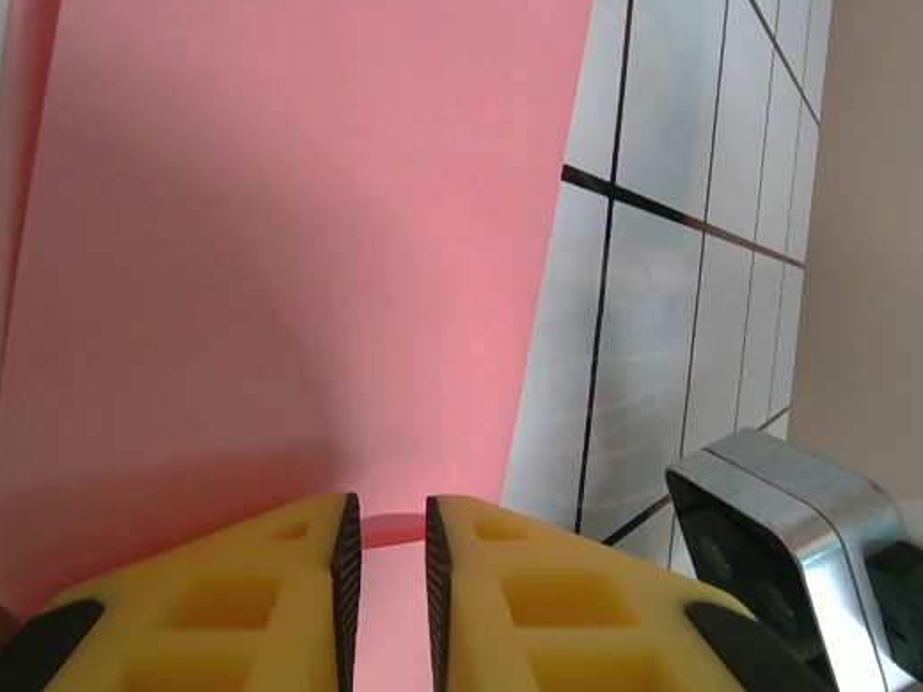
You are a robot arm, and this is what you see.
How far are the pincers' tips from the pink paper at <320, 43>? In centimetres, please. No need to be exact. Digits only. 7
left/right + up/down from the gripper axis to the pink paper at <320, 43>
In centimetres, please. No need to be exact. left by 1; up by 6
